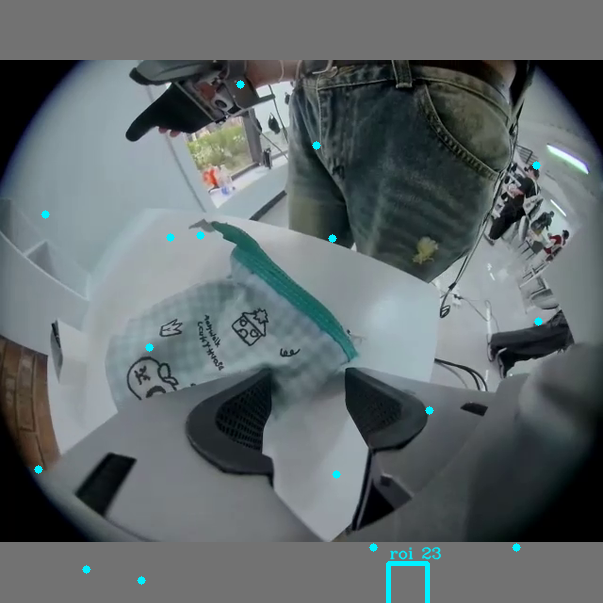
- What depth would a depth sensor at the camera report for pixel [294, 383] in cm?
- 9.0 centimeters
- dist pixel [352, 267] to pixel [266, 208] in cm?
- 168.3 centimeters
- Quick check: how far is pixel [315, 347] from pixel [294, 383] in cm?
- 2.9 centimeters
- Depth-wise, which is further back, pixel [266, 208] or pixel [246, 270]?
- pixel [266, 208]
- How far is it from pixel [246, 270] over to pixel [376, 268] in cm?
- 13.7 centimeters
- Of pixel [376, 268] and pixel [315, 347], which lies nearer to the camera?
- pixel [315, 347]
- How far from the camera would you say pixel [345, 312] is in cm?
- 13.6 centimeters
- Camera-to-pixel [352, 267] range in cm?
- 15.6 centimeters
